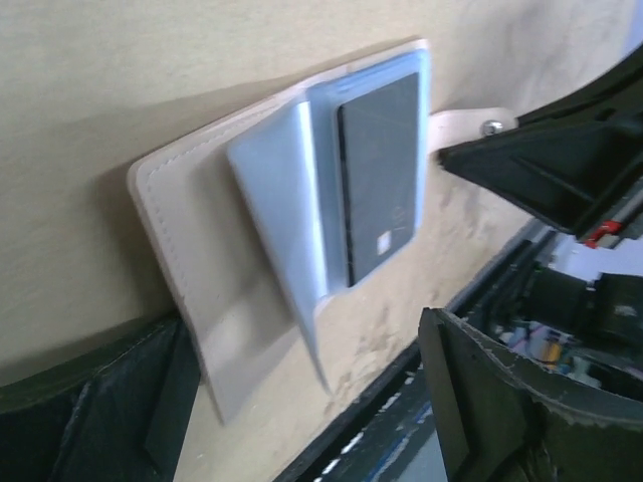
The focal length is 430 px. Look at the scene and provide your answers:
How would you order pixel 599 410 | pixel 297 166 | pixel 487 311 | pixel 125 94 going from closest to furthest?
pixel 599 410 < pixel 125 94 < pixel 297 166 < pixel 487 311

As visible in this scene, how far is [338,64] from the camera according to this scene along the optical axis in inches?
6.53

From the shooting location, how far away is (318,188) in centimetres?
16.8

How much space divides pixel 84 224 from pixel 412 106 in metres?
0.14

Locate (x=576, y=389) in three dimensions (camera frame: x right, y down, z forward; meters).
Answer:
(0.048, 0.028, 0.079)

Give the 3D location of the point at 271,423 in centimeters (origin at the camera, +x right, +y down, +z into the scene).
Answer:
(-2.5, 9.0, 21.4)

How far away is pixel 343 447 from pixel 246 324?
0.546 ft

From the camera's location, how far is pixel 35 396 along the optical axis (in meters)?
0.07

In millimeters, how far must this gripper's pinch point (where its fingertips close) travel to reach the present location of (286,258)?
26

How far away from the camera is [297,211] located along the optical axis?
0.531 feet

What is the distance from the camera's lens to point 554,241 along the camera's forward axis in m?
0.53

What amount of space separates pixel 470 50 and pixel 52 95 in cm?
21.5

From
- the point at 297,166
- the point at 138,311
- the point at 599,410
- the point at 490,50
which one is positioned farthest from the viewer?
the point at 490,50

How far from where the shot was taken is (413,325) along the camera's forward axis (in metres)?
0.31

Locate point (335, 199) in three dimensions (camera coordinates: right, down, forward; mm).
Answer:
(6, -17, 175)

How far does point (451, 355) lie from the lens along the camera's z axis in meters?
0.11

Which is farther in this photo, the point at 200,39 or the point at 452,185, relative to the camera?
the point at 452,185

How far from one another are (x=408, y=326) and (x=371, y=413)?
2.61 inches

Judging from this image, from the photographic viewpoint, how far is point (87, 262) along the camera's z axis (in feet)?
0.39

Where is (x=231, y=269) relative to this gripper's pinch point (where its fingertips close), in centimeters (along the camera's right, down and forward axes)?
(-2.8, -1.6, 0.1)

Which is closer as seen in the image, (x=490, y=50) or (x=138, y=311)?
(x=138, y=311)

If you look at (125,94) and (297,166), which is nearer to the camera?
(125,94)

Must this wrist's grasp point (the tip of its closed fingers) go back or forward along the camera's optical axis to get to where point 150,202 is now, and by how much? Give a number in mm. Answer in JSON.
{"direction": "back", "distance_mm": 28}

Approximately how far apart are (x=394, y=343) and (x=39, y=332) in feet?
0.74

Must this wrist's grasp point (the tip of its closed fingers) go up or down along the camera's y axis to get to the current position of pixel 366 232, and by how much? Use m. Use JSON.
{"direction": "up", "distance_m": 0.029}

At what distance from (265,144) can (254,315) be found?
0.214 feet

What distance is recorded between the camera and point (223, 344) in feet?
0.51
